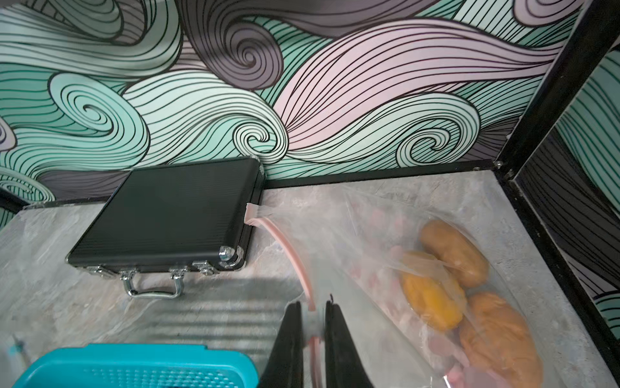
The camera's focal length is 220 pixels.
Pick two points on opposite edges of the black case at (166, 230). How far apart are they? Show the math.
Actual span ≈ 25.5 cm
Edges: (159, 166), (174, 297)
Span in pixels = √((174 − 159)² + (297 − 166)²) = 132 px
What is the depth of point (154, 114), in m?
0.41
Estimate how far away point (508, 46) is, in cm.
29.8
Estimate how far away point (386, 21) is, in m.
0.29
